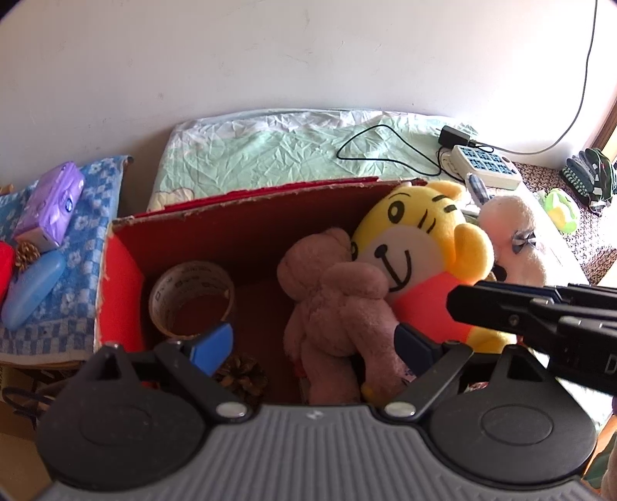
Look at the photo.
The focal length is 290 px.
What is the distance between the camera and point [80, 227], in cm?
About 35.0cm
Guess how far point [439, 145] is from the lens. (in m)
About 0.571m
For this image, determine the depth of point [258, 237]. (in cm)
About 25.9cm
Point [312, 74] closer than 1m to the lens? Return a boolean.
True
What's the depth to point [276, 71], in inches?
About 19.5in
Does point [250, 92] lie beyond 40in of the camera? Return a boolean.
False
